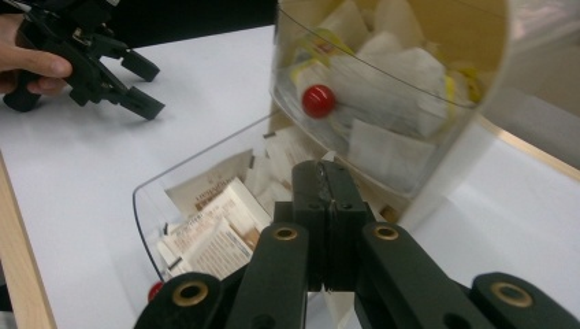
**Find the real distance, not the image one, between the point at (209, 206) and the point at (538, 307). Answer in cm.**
17.2 cm

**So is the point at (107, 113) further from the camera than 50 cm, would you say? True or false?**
false

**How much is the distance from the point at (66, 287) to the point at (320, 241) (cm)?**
21.1 cm

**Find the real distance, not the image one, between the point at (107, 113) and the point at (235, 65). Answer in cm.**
19.4 cm

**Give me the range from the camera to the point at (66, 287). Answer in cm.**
20.3 cm

